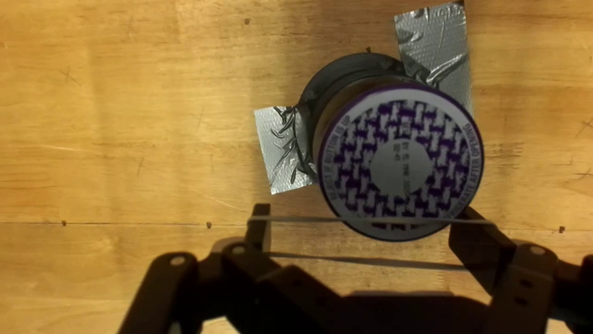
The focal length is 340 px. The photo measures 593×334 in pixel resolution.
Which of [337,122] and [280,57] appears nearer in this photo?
[337,122]

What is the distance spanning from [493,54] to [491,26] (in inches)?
0.74

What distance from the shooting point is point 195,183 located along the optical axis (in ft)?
0.96

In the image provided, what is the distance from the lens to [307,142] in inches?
10.52

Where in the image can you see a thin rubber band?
[370, 261]

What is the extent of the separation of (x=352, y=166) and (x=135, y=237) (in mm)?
251

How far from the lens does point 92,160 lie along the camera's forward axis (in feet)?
0.96

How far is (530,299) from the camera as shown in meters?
0.09

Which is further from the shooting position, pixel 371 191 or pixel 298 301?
pixel 371 191

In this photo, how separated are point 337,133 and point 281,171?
0.15 meters

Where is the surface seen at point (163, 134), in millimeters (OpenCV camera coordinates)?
(-111, -28, 282)

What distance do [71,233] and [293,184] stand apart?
21.3 cm

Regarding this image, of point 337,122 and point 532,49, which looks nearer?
point 337,122

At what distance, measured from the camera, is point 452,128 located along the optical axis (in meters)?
0.13

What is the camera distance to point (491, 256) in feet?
0.41

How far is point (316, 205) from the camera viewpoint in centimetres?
28.8

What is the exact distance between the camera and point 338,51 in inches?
9.96

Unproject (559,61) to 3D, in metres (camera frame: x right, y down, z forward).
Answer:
(0.188, -0.077, 0.244)
